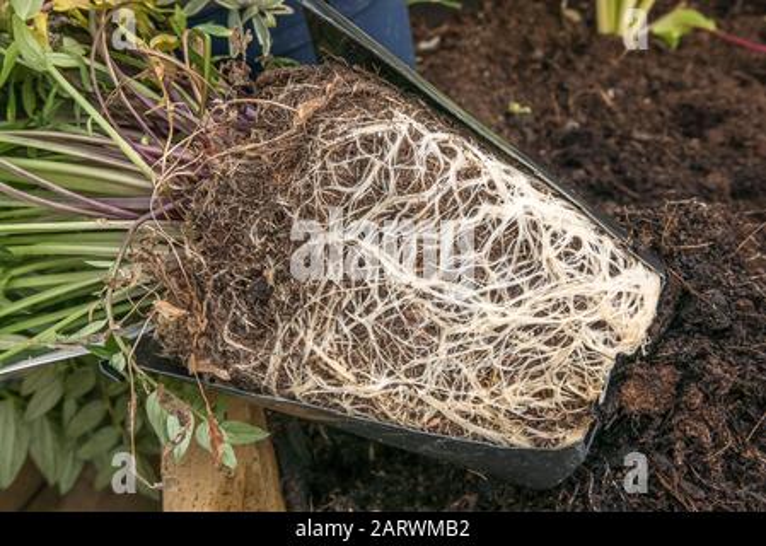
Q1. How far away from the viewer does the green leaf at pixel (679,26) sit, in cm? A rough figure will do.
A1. The distance between the lens and the green leaf at pixel (679,26) is 69 centimetres.

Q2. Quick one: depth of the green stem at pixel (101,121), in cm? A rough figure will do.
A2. The camera is separated from the green stem at pixel (101,121) by 52 centimetres.

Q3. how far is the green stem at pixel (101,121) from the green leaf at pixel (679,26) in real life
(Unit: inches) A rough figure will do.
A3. The straight-line distance between the green leaf at pixel (679,26) and the green stem at pixel (101,121) is 11 inches.

